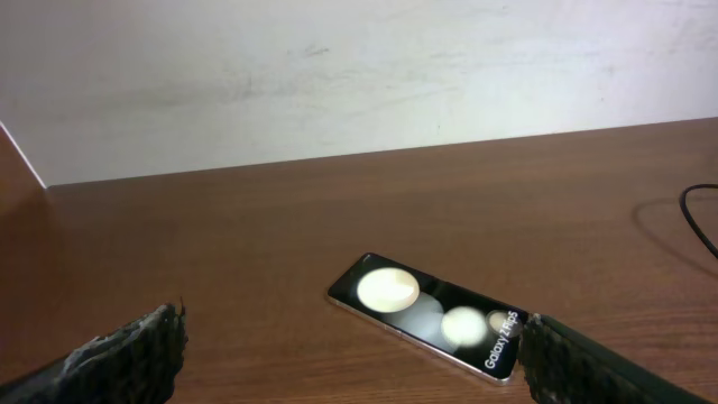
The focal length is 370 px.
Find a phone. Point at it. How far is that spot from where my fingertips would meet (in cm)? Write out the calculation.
Where the fingertips would meet: pixel (356, 331), depth ≈ 9.5 cm
Phone: pixel (465, 326), depth ≈ 29.4 cm
Ahead = object depth - fingertip depth = 29.4 - 9.5 = 19.9 cm
Right of the fingertips ≈ 8.6 cm
Down from the fingertips ≈ 6.6 cm
Total distance = √(ahead² + right² + down²) = √(19.9² + 8.6² + 6.6²) = 22.7 cm
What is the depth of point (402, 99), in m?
0.578
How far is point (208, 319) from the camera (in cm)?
33.3
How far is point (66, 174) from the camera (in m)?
0.626
